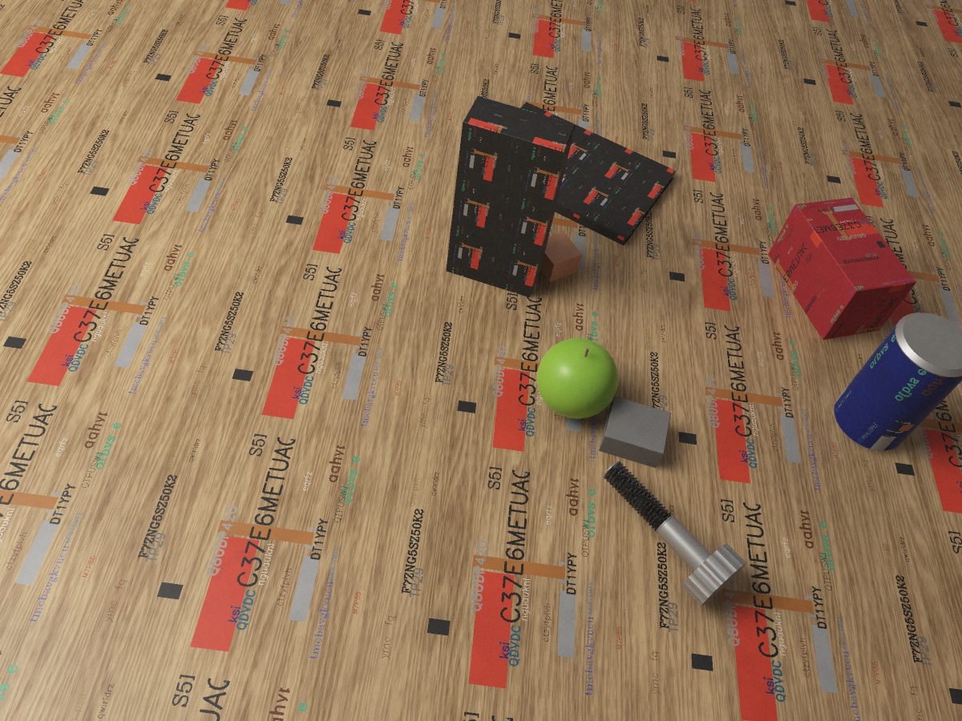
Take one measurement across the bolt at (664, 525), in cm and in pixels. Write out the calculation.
Physical span ≈ 12.5 cm
Opposite edges: (608, 469), (724, 585)
Apparent span = √((724 − 608)² + (585 − 469)²) = 164 px
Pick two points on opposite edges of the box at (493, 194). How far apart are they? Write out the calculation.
Physical span ≈ 9.0 cm
Opposite edges: (455, 185), (554, 209)
Apparent span = √((554 − 455)² + (209 − 185)²) = 102 px
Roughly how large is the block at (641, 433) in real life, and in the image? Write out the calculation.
Physical span ≈ 5.3 cm
Opposite edges: (605, 423), (666, 441)
Apparent span = √((666 − 605)² + (441 − 423)²) = 64 px
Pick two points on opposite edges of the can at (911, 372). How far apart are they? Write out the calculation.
Physical span ≈ 13.1 cm
Opposite edges: (856, 443), (952, 322)
Apparent span = √((952 − 856)² + (443 − 322)²) = 154 px
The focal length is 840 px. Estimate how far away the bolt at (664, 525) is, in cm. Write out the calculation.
Distance from the camera = focal length × physical span ÷ apparent span = 840 × 12.5 ÷ 164 = 64.0 cm
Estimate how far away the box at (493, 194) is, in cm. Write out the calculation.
Distance from the camera = focal length × physical span ÷ apparent span = 840 × 9.0 ÷ 102 = 74.1 cm
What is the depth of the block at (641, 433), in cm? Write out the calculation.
Distance from the camera = focal length × physical span ÷ apparent span = 840 × 5.3 ÷ 64 = 69.6 cm
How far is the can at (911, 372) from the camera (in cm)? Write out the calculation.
Distance from the camera = focal length × physical span ÷ apparent span = 840 × 13.1 ÷ 154 = 71.5 cm
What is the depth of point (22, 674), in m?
0.567
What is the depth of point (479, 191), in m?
0.741
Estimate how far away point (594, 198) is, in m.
0.905
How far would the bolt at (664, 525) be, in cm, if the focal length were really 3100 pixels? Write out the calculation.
Distance from the camera = focal length × physical span ÷ apparent span = 3100 × 12.5 ÷ 164 = 236.3 cm
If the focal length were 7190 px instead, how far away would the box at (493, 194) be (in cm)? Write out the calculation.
Distance from the camera = focal length × physical span ÷ apparent span = 7190 × 9.0 ÷ 102 = 634.4 cm
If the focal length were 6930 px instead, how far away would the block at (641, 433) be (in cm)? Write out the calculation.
Distance from the camera = focal length × physical span ÷ apparent span = 6930 × 5.3 ÷ 64 = 573.9 cm
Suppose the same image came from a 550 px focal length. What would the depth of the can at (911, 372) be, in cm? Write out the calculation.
Distance from the camera = focal length × physical span ÷ apparent span = 550 × 13.1 ÷ 154 = 46.8 cm
